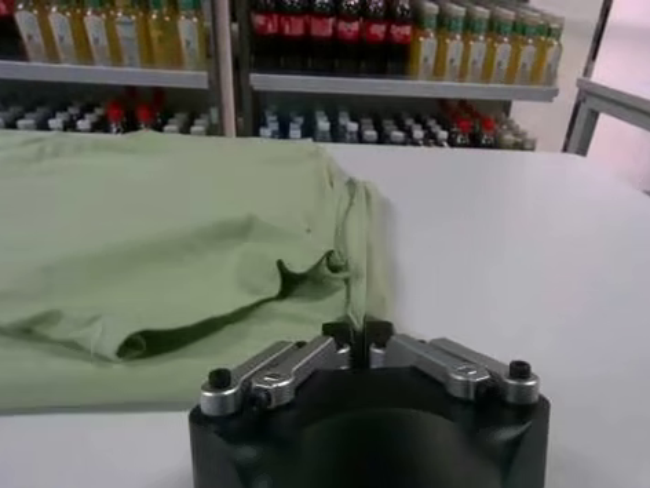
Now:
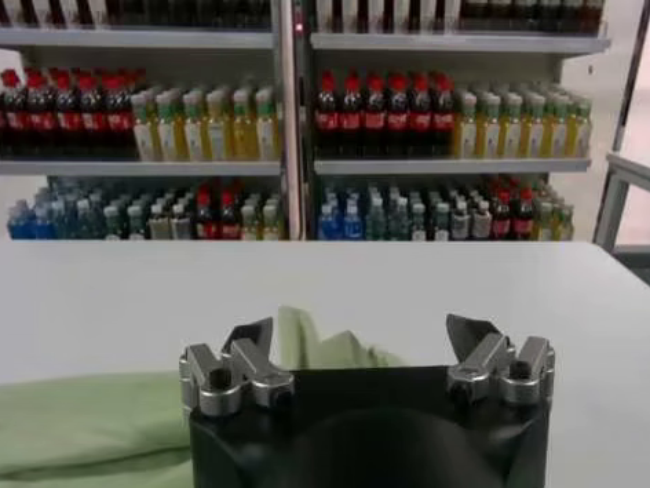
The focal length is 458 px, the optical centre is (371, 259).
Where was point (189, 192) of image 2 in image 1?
[99, 107]
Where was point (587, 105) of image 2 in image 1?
[559, 25]
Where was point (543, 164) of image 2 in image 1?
[507, 91]
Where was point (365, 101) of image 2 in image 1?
[311, 2]
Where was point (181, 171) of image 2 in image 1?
[83, 77]
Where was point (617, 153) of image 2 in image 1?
[589, 79]
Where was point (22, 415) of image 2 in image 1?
out of view
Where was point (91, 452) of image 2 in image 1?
out of view
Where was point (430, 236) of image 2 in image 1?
hidden
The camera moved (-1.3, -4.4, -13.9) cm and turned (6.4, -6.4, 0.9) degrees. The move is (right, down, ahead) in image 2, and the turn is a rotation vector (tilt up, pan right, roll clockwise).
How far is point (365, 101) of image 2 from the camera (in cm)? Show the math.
In image 1: (311, 2)
Lens distortion: small
Corrected for the turn = (311, 2) rotated by (-6.4, 6.4, -0.9) degrees = (361, 68)
Disparity in y = 68 - 101 = -33 px
Pixels from centre = 68 - 259 = -191 px
Depth = (focal length * move down - pixels from centre * move ahead) / disparity = (458 * (-4.4) - (-191) * (-13.9)) / (-33) = (-2015.2 - 2654.9) / (-33) = -4670.1 / (-33) = 141.5 cm
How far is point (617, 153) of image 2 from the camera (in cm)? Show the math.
In image 1: (589, 79)
Lens distortion: small
Corrected for the turn = (589, 79) rotated by (-6.4, 6.4, -0.9) degrees = (643, 123)
Disparity in y = 123 - 153 = -30 px
Pixels from centre = 123 - 259 = -136 px
Depth = (focal length * move down - pixels from centre * move ahead) / disparity = (458 * (-4.4) - (-136) * (-13.9)) / (-30) = (-2015.2 - 1890.4) / (-30) = -3905.6 / (-30) = 130.2 cm
